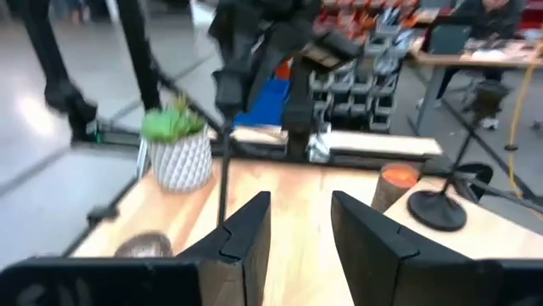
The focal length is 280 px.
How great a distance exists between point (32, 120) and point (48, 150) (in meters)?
0.812

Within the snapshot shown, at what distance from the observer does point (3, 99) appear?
10.792 ft

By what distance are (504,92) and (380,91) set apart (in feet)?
6.719

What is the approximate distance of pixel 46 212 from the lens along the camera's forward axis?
1.764m

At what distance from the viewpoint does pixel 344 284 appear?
437 mm

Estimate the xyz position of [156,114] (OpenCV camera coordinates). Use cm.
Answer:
(-24.3, -8.3, 57.0)

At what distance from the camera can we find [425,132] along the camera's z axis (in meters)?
2.556

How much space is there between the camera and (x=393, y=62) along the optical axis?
2.026 m

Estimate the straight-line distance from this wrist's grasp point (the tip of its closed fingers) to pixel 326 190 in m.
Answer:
0.525

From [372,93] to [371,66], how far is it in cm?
21.5

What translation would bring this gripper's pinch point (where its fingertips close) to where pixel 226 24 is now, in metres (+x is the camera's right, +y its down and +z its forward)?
(-0.048, -0.122, 0.109)

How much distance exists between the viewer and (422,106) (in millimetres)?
2492

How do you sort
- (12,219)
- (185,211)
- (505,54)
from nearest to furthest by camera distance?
(185,211) → (12,219) → (505,54)

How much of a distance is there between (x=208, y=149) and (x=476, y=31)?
2461mm

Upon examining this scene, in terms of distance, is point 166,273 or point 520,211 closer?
point 166,273

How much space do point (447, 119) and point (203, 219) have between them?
3.050m

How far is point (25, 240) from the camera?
62.12 inches

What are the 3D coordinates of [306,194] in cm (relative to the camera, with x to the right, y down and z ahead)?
(7.4, 8.8, 61.1)

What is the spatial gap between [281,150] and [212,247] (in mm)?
670

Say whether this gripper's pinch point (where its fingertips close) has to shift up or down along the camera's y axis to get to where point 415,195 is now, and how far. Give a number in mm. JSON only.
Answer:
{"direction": "down", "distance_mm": 37}

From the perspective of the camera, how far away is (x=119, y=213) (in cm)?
56.3

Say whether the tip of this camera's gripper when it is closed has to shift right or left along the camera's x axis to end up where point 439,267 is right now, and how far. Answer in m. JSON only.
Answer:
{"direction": "right", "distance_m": 0.018}

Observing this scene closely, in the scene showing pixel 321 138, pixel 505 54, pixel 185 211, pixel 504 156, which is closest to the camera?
pixel 185 211

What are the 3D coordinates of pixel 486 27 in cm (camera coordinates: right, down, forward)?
(164.9, -97.9, 211.0)

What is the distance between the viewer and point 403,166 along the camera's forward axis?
546 millimetres

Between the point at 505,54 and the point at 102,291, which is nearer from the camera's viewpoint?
the point at 102,291

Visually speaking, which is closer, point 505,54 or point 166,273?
point 166,273
